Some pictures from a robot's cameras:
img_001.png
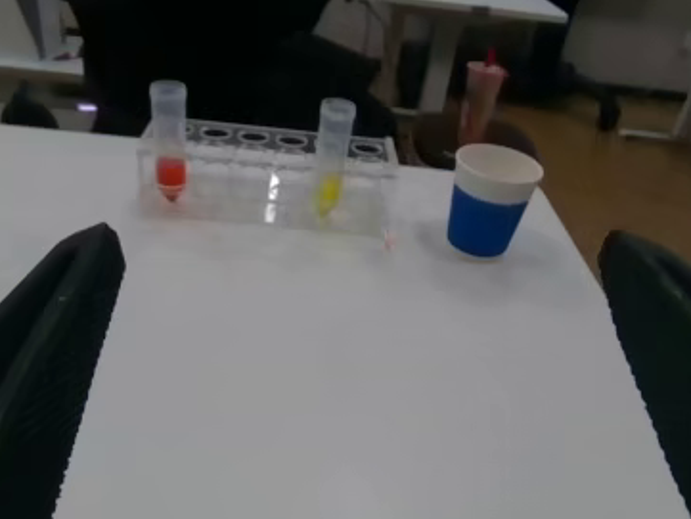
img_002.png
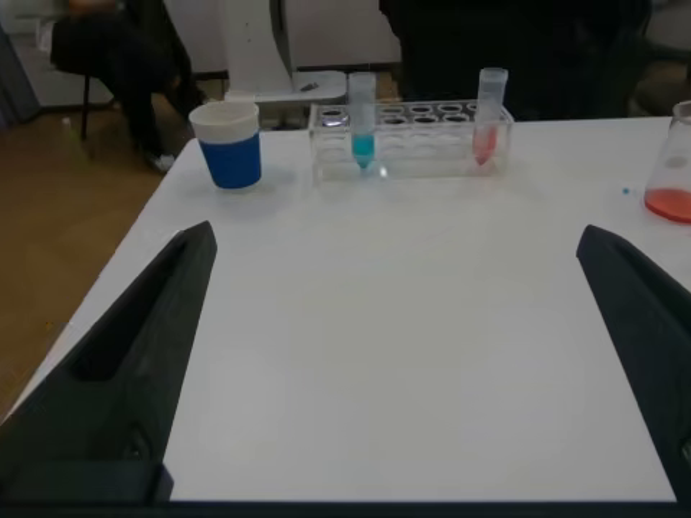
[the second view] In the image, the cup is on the left.
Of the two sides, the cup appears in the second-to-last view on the right.
